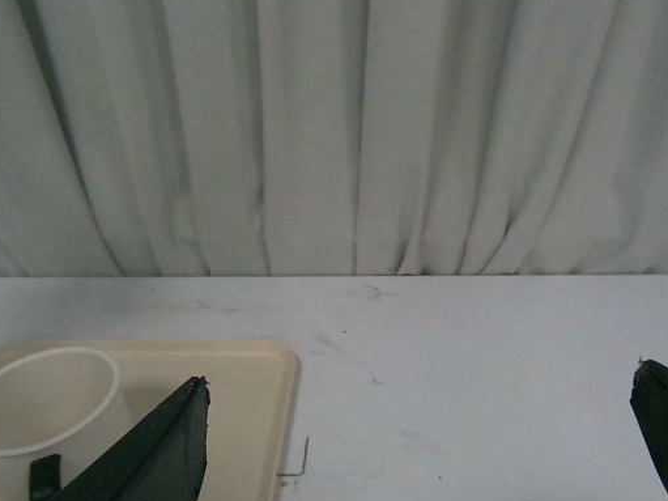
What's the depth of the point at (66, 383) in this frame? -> 36.0 centimeters
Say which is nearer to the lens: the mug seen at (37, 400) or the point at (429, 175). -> The mug seen at (37, 400)
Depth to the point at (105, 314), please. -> 57.2 centimeters
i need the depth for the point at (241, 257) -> 60.1 centimeters
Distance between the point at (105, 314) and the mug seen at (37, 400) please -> 22.0 centimeters
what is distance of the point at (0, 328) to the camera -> 55.5 centimeters
